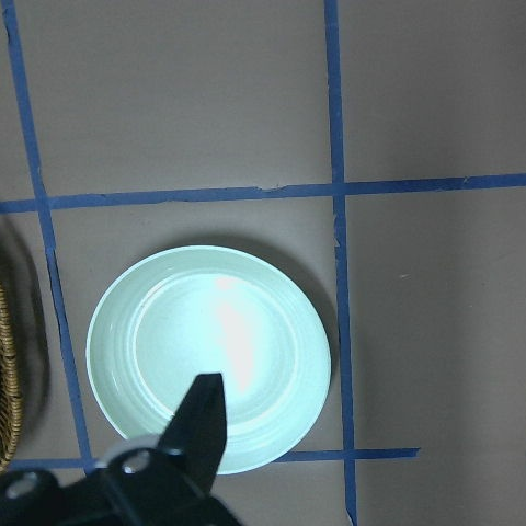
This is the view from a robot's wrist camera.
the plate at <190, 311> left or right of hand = left
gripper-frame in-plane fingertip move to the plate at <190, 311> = left 14.2 centimetres; down 5.7 centimetres
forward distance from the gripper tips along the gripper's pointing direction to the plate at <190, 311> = 25.5 centimetres
